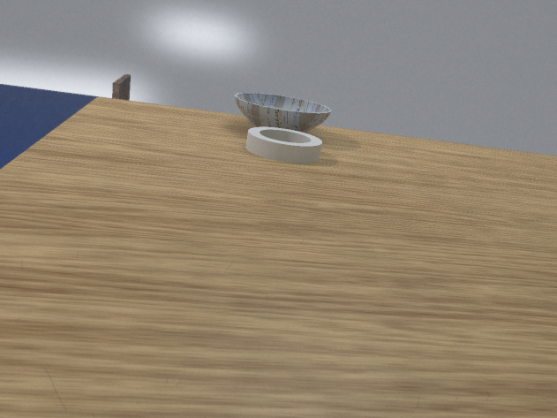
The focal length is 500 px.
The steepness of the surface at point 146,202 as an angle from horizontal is 0 deg.
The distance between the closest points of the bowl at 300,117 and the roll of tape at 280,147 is 0.7 inches.
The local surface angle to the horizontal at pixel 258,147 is 90 deg.
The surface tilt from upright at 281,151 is 0 deg.
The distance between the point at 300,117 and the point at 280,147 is 5.0 inches.
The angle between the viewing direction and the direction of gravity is 70 deg.
